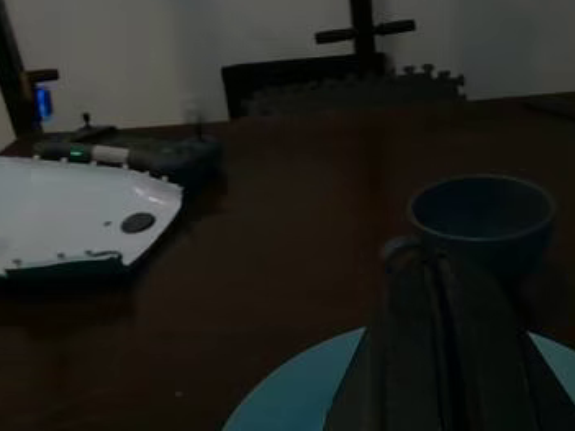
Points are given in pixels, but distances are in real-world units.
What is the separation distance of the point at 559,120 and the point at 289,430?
49.8 centimetres

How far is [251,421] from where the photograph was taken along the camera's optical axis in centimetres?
34.2

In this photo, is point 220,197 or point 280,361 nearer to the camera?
point 280,361

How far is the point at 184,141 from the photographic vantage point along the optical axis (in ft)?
2.186

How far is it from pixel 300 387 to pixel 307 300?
0.103 metres

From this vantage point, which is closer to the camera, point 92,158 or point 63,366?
point 63,366

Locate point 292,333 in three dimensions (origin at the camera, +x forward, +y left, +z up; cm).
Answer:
(42.5, -0.4, -7.3)

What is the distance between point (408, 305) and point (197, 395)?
12.64 inches

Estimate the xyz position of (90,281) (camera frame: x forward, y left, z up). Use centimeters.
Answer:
(51.8, 14.3, -4.8)

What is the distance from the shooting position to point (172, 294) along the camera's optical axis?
0.489 meters

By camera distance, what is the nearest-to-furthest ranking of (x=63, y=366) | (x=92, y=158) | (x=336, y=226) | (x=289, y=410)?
1. (x=289, y=410)
2. (x=63, y=366)
3. (x=336, y=226)
4. (x=92, y=158)

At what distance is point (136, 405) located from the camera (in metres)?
0.388

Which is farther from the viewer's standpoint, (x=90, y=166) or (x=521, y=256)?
(x=90, y=166)

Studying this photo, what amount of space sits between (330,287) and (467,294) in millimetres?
382

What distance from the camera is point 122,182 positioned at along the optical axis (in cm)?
62.1

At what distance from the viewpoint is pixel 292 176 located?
2.135 ft

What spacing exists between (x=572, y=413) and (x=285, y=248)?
0.449 metres

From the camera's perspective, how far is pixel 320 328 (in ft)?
1.398

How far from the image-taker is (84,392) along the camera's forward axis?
15.98 inches

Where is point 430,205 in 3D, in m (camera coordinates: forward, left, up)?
(0.443, -0.095, 0.007)

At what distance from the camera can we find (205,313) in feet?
1.513

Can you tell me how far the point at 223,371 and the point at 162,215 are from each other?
213 mm

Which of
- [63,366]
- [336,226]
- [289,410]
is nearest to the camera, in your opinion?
[289,410]
